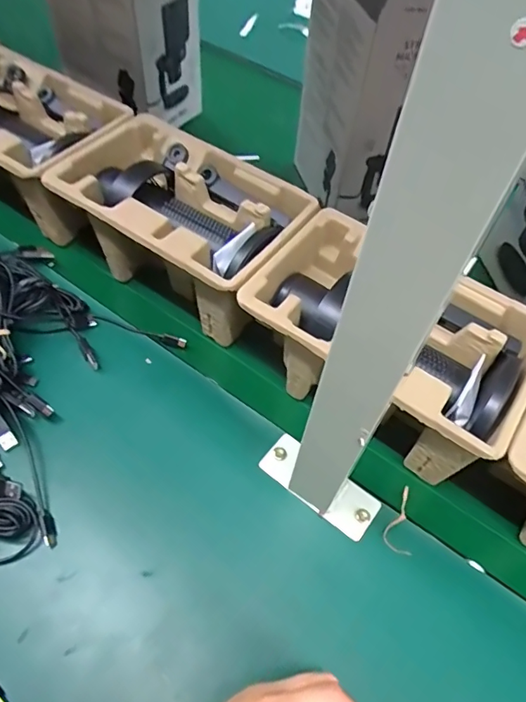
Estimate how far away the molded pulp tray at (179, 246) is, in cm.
51.0
